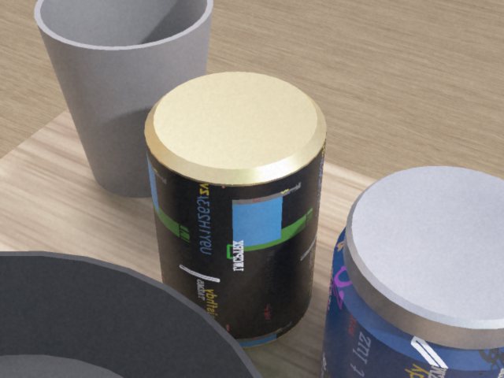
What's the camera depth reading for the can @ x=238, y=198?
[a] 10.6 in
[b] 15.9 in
a
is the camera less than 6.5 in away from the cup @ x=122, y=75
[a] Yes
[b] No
b
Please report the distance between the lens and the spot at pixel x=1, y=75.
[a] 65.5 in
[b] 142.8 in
a
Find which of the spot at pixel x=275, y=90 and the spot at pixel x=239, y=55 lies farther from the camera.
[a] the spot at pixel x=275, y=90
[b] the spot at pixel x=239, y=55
b
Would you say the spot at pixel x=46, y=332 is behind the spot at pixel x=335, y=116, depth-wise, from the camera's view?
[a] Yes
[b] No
b
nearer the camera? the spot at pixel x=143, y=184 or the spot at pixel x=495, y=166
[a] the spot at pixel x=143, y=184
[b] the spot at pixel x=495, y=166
a
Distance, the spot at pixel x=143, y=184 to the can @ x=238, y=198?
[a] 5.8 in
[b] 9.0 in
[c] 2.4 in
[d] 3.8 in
a
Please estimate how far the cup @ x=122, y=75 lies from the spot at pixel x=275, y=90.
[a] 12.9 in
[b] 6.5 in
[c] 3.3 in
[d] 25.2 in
c
